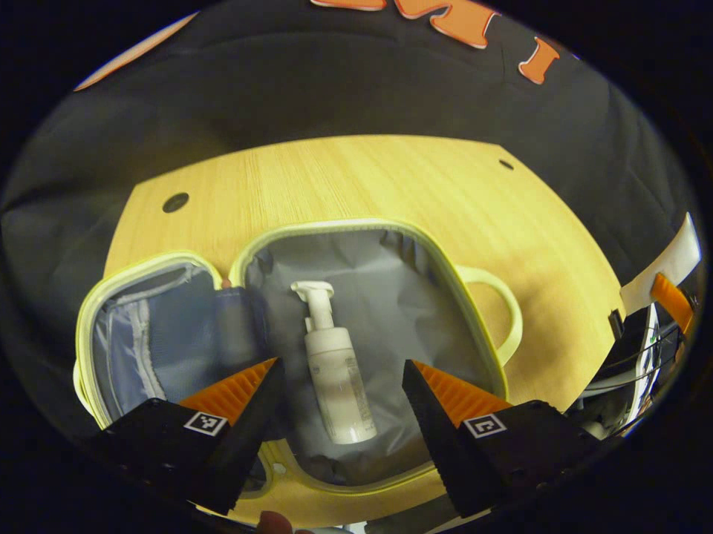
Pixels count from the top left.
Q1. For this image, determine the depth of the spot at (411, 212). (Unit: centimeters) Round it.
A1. Approx. 34 cm.

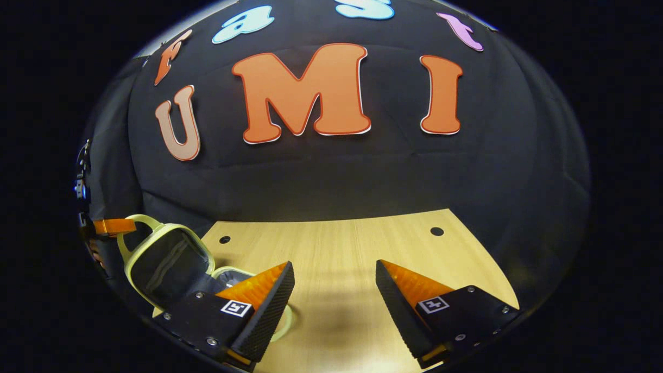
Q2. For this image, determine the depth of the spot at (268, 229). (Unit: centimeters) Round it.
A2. Approx. 64 cm.

